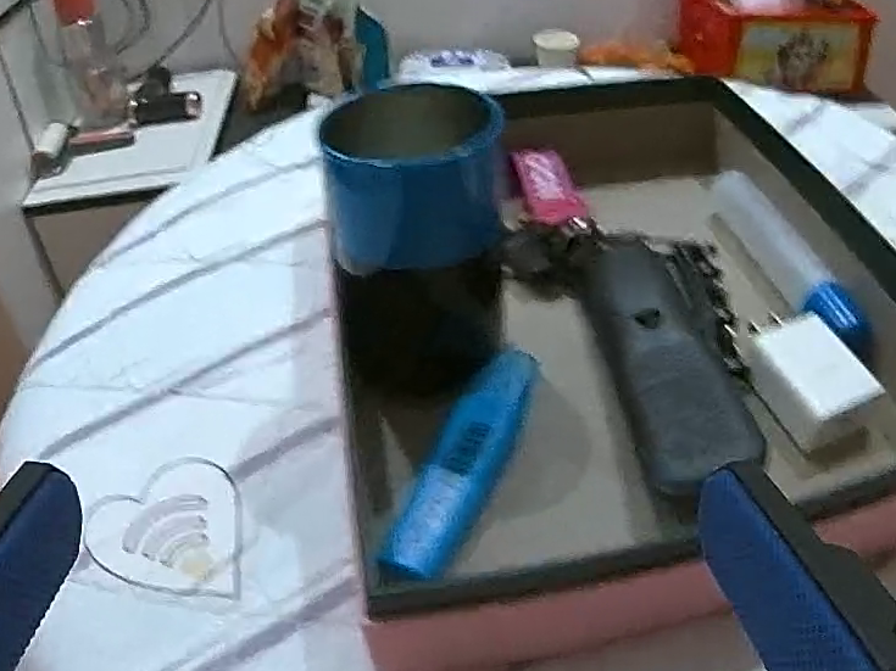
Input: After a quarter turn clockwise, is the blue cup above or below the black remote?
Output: above
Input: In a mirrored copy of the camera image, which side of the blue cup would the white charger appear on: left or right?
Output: left
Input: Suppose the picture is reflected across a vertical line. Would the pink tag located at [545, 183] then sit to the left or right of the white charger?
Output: right
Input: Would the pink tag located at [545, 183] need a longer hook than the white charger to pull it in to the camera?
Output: yes
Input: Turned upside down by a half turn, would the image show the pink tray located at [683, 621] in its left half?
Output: yes
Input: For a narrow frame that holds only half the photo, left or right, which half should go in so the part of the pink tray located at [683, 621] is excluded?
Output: left
